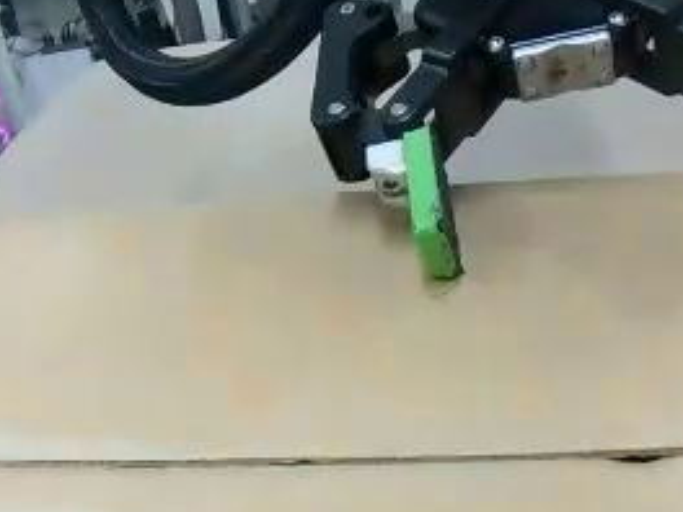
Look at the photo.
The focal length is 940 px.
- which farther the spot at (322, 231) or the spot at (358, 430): spot at (322, 231)
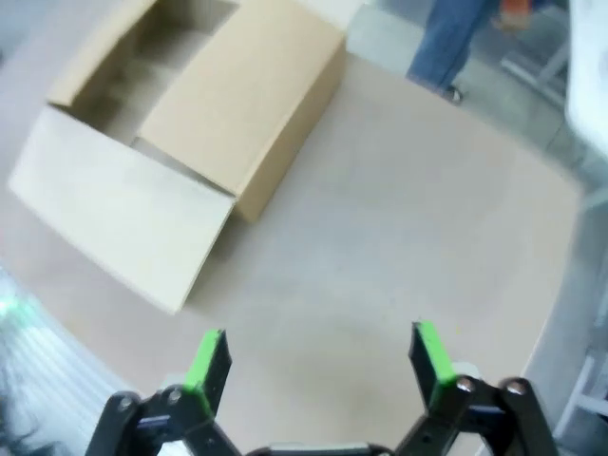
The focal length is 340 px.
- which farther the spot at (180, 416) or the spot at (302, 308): spot at (302, 308)
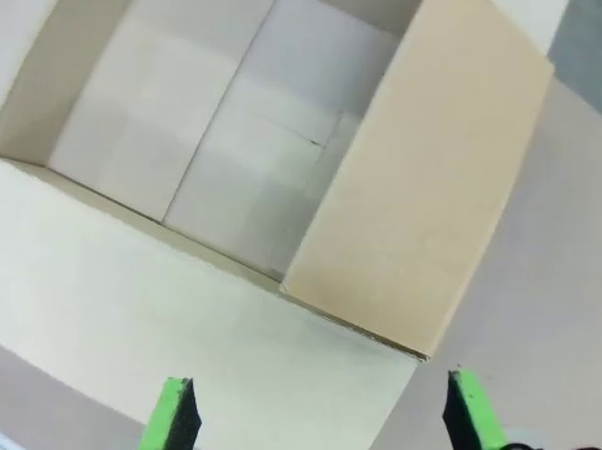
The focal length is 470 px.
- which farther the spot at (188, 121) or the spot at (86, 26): spot at (188, 121)
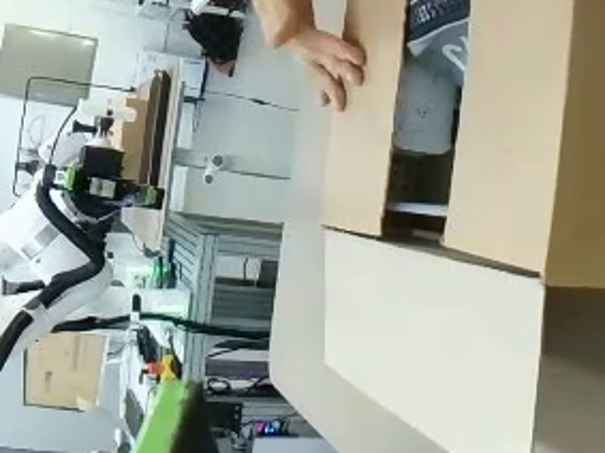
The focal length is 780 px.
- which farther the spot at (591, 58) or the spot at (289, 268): spot at (289, 268)
